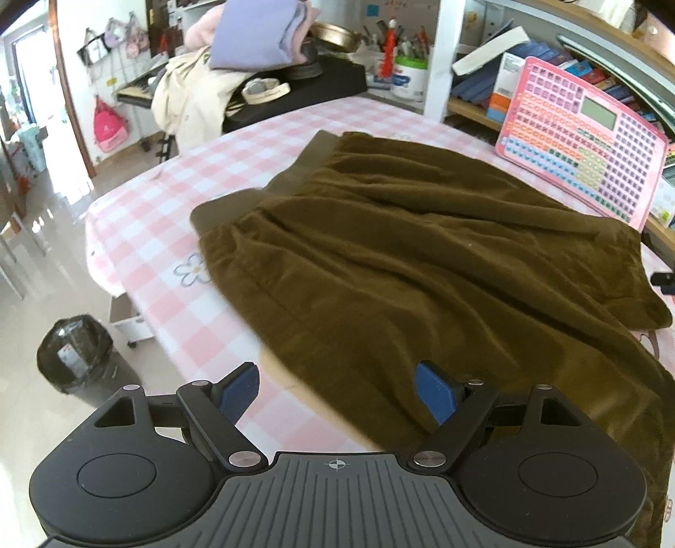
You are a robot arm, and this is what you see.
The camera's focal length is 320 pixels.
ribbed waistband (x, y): [224, 211]
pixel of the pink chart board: [587, 139]
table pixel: [139, 219]
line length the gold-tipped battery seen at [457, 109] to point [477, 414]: no gold-tipped battery visible
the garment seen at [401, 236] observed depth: 254 millimetres
